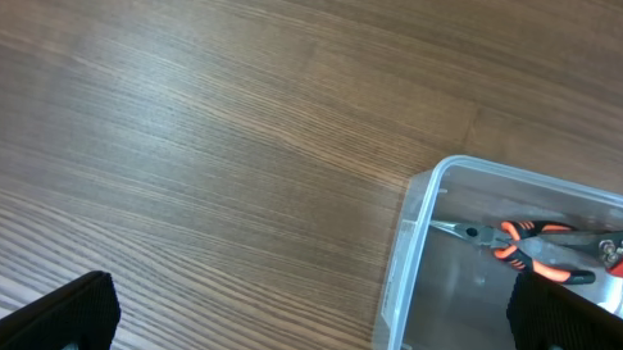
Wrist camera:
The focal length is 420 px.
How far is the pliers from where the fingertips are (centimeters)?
37.6 centimeters

